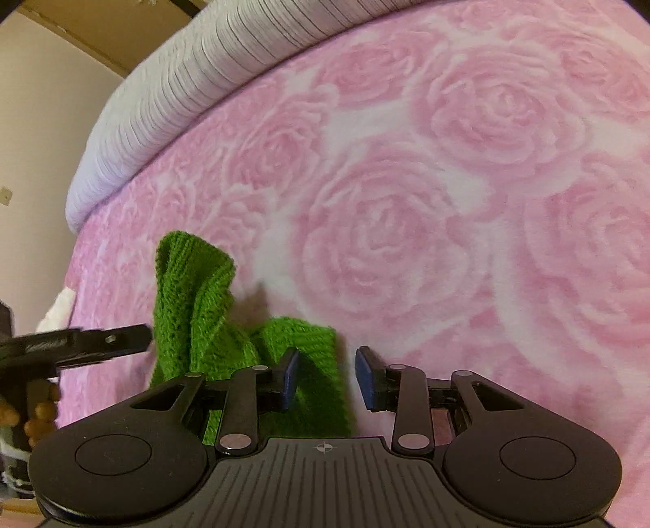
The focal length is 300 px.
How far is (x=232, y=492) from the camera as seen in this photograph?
1.63 inches

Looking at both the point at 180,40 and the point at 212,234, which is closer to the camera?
the point at 212,234

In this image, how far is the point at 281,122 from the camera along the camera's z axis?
0.871 ft

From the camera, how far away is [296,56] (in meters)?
0.31

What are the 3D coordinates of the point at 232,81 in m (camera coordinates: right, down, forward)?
(-0.131, -0.284, 0.357)

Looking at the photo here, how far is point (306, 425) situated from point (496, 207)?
0.458ft

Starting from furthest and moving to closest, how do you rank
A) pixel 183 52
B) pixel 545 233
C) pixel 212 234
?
pixel 183 52 > pixel 212 234 > pixel 545 233

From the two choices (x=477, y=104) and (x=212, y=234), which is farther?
(x=212, y=234)

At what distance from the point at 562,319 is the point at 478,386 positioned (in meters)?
0.06

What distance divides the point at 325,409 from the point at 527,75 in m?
0.24

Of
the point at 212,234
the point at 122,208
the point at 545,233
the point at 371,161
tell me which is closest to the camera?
the point at 545,233

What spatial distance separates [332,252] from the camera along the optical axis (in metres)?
0.18

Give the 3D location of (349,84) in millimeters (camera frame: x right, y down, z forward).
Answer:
(23, -172, 229)

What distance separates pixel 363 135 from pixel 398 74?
0.07 m

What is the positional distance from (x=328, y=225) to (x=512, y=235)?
110 millimetres

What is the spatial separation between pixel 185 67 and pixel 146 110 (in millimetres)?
123

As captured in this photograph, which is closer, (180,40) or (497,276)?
(497,276)

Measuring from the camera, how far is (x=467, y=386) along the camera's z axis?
7.8 cm

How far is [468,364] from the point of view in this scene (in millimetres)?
118

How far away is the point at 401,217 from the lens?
0.16 metres

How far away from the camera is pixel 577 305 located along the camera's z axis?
9.5 centimetres

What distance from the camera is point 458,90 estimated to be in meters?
0.16

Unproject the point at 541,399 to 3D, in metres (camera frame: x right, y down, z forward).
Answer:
(0.089, 0.050, 0.094)
